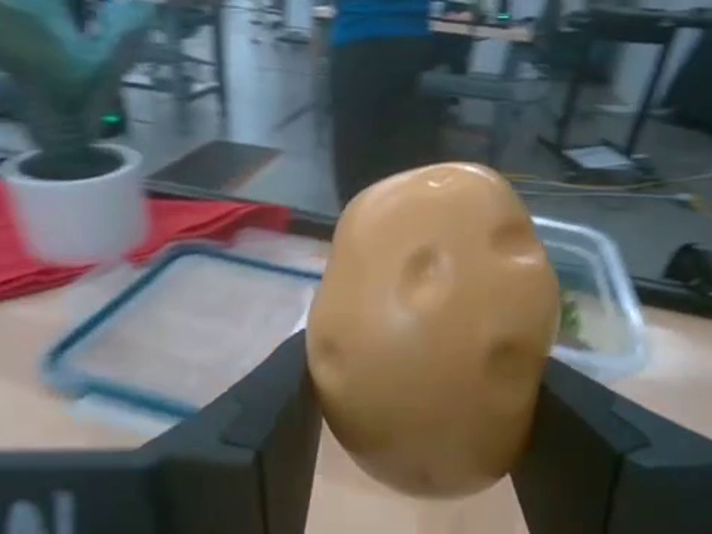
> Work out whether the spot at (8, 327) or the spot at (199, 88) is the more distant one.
The spot at (199, 88).
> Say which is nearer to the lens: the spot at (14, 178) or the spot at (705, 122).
The spot at (14, 178).
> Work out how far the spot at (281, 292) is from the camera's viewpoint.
0.39 metres.
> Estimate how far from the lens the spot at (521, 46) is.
2.99 metres.
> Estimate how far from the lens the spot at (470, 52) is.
3.02 metres.
